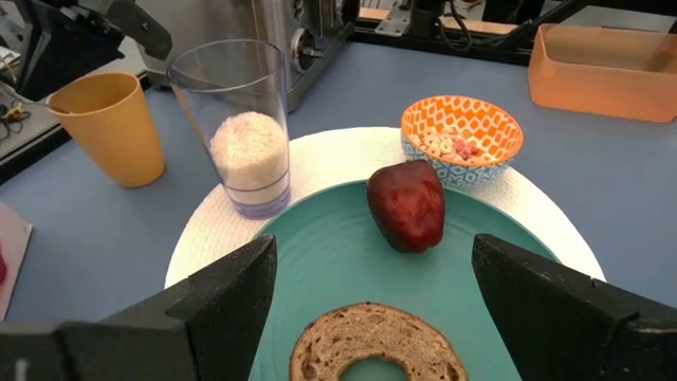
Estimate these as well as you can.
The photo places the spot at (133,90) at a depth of 35 centimeters.
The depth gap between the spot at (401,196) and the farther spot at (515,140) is 8 centimeters.
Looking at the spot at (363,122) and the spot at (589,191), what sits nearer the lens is the spot at (589,191).
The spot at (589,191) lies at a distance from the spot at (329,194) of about 29 centimeters.
